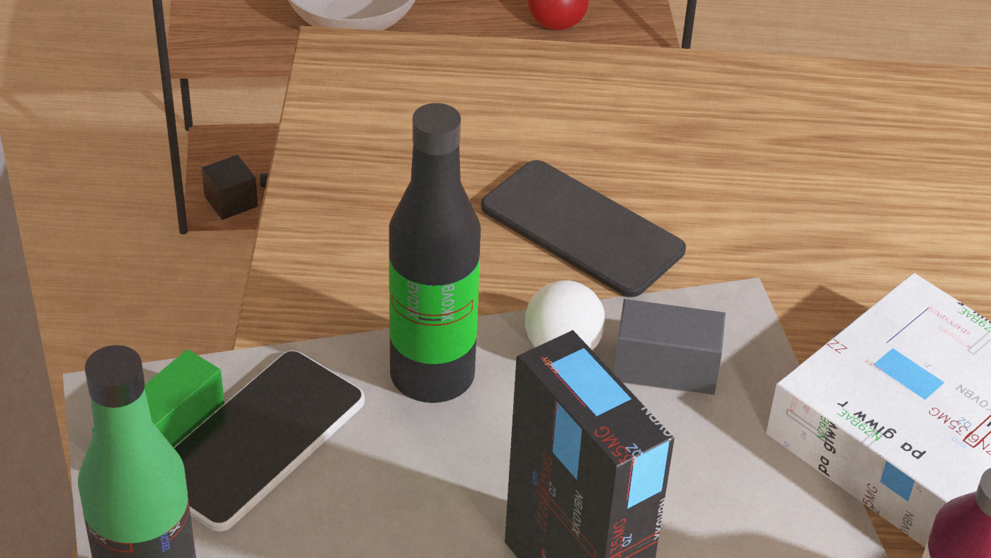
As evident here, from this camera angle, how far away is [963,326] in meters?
1.282

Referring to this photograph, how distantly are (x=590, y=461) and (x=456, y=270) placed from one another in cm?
20.5

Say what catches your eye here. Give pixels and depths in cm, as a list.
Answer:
- phone (262, 436): 124.8 cm

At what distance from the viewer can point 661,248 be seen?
4.565 ft

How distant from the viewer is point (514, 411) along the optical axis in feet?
3.638

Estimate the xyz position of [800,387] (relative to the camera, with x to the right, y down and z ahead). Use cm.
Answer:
(20.3, 7.2, 123.6)

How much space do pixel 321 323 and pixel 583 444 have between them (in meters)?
0.345

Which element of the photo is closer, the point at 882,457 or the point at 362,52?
the point at 882,457

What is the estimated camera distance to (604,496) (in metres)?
1.046

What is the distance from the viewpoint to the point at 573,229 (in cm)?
140.3

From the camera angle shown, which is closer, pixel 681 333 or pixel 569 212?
pixel 681 333

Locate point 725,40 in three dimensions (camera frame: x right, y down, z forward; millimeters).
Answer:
(348, -360, 2805)

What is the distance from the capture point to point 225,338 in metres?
2.334

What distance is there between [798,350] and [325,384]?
1.117 ft

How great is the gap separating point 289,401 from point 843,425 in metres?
0.373

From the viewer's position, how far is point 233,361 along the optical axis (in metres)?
1.306

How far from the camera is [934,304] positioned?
4.253 feet
